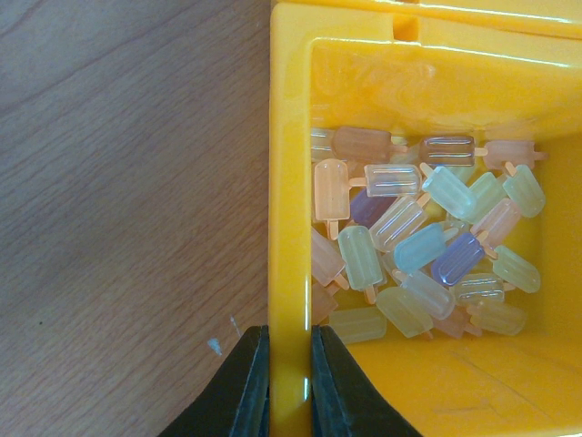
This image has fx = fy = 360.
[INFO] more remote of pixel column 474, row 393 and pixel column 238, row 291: Pixel column 238, row 291.
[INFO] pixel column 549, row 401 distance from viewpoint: 12.2cm.
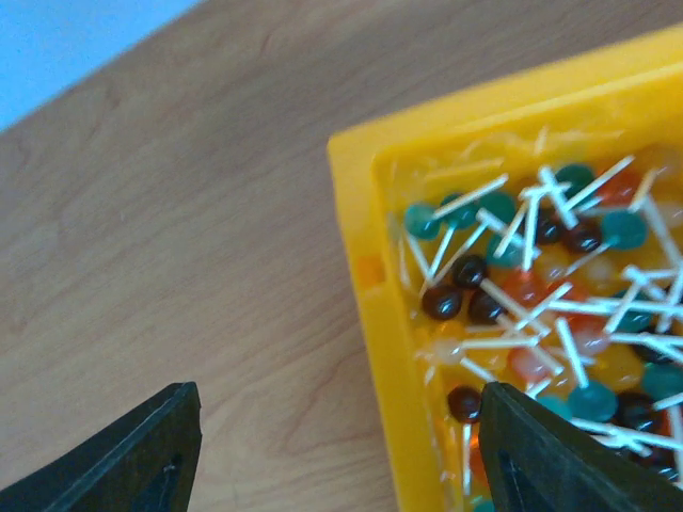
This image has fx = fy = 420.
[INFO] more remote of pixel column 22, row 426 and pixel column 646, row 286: Pixel column 22, row 426.
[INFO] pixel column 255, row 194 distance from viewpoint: 18.8cm.
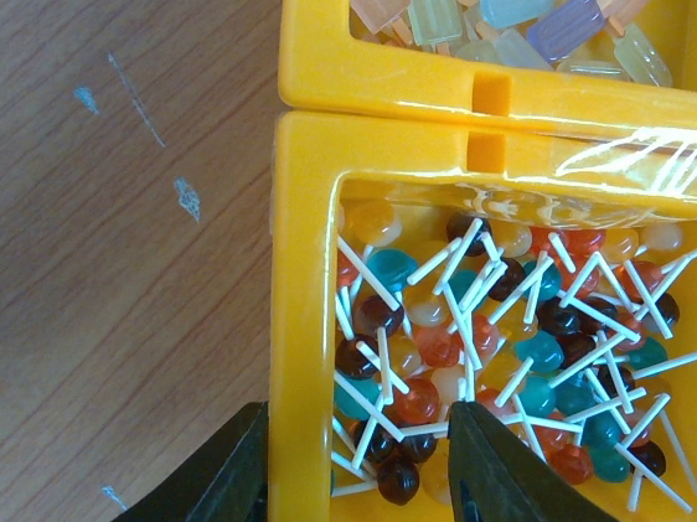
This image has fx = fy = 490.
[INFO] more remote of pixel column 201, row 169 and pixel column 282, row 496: Pixel column 201, row 169.
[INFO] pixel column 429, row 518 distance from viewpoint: 14.7cm.
